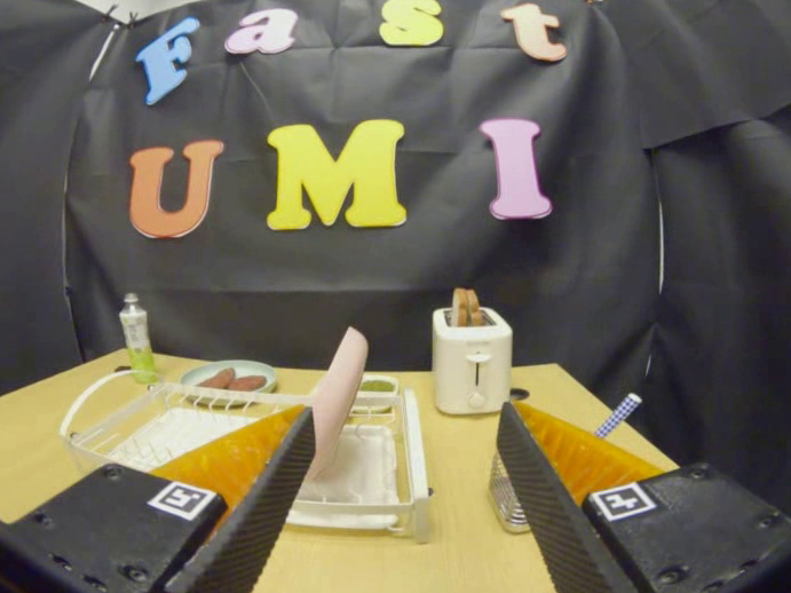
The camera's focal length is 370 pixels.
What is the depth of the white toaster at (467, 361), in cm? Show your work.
True size ≈ 12.4 cm
Endpoints: (433, 361), (511, 361)
Apparent size = 511 − 433 = 78 px
Distance from the camera = focal length × true size / apparent size = 370 × 12.4 / 78 = 58.8 cm
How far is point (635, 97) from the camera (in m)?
0.86
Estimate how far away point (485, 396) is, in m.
0.55
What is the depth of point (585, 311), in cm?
93.0
